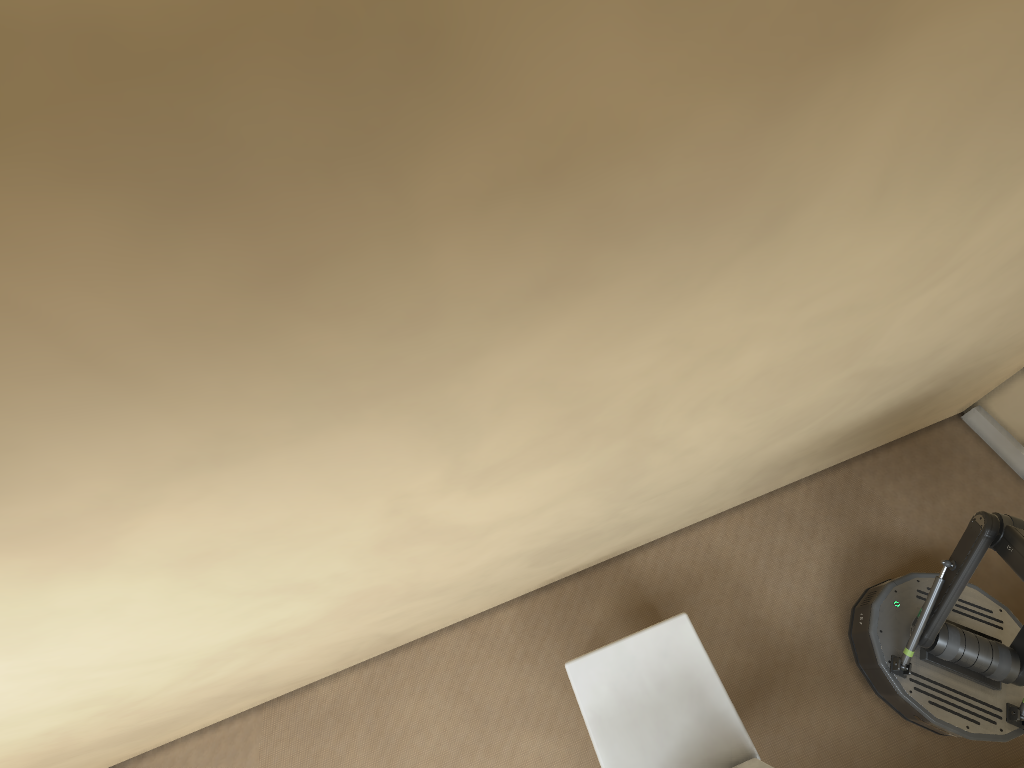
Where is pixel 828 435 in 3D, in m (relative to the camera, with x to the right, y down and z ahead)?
(1.157, 0.188, 1.779)

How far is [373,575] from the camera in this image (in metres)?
1.279

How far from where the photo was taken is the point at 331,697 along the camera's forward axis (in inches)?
83.83

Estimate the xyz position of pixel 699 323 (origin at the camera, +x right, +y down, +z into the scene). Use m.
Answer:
(0.314, -0.101, 0.815)

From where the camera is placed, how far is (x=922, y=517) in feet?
6.991

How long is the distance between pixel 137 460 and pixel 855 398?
1778mm

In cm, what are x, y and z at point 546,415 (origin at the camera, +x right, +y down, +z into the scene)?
(6.3, 5.8, 89.1)

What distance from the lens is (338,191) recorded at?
0.423 m

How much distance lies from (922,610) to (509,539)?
1430 mm

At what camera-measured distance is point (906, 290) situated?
99.5 cm

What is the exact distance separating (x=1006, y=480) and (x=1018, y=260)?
5.503 ft

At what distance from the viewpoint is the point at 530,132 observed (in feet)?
1.443

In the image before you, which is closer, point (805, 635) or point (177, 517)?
point (177, 517)

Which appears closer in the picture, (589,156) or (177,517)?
(589,156)

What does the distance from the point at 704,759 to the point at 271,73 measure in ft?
6.308

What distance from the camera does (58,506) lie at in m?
0.628

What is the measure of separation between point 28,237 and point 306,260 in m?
0.196

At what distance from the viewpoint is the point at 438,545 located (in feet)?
4.153

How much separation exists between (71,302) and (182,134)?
19.3 cm

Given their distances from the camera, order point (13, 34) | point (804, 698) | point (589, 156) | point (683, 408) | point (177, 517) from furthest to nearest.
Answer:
point (804, 698)
point (683, 408)
point (177, 517)
point (589, 156)
point (13, 34)

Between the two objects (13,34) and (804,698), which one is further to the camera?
(804,698)

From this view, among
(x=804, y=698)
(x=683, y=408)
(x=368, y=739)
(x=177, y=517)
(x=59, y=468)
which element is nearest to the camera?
(x=59, y=468)

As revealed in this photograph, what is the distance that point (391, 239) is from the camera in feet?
1.573
